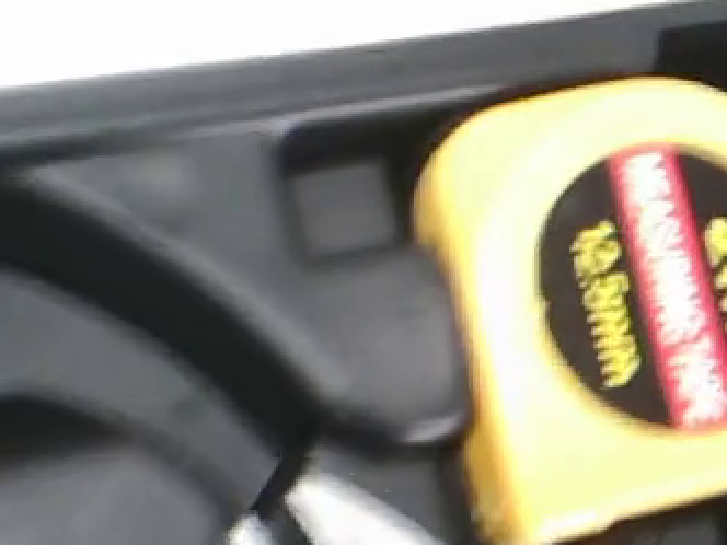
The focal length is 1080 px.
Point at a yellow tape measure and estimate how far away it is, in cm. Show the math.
Pixel: (636, 237)
Edge pixels: (595, 86), (688, 503)
Span in the image = sqrt((688 - 595)**2 + (503 - 86)**2) = 427 px
Physical span ~ 5.3 cm
Depth = focal length * physical span / span in the image = 1080 * 5.3 / 427 = 13.4 cm
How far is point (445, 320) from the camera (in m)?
0.13
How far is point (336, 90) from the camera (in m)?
0.13
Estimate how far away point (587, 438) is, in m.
0.13
